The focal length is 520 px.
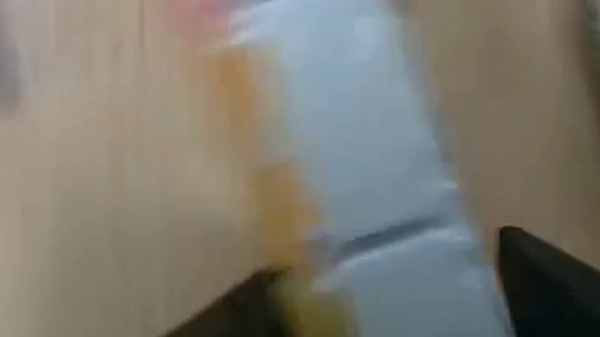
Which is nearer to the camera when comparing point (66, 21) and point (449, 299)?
point (449, 299)

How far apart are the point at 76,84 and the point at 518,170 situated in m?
0.10

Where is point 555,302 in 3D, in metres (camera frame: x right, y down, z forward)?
(0.039, 0.020, 0.075)

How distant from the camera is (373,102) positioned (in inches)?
3.57

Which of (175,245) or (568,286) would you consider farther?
(175,245)

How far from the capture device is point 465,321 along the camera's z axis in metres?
0.09

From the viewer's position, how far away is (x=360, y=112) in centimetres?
9.1

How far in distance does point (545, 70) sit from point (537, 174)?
25 mm

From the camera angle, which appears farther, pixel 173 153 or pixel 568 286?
pixel 173 153

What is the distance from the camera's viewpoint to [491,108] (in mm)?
118

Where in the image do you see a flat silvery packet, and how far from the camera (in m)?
(347,202), 0.090 m

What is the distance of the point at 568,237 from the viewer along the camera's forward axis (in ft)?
0.38

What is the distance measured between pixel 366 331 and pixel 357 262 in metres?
0.01

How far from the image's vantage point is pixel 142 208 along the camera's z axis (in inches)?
4.99

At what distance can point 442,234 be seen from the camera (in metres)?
0.09

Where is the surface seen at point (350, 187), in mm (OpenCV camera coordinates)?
(9, 3, 90)

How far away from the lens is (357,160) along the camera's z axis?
0.09 meters

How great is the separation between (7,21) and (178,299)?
7.6 cm
